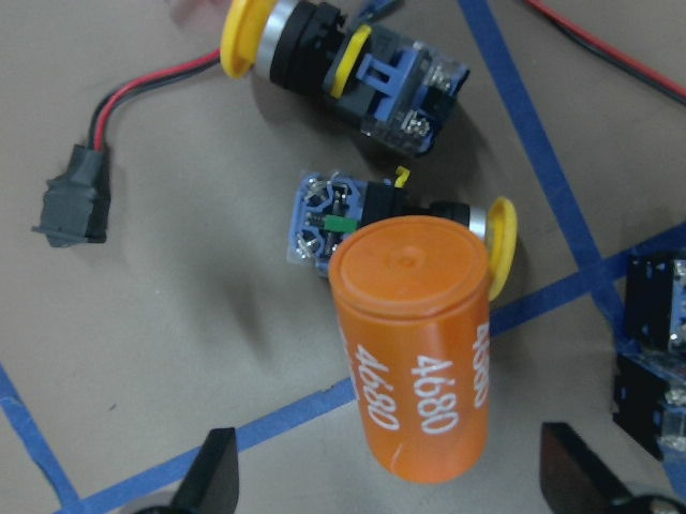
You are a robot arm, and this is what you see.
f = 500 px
How much distance separates the camera from the spot at (555, 483) (mm)? Roughly is fine. Answer in a sentence.
The distance from the camera to the spot at (555, 483) is 134 mm.
Point to any yellow-capped buttons.
(332, 64)
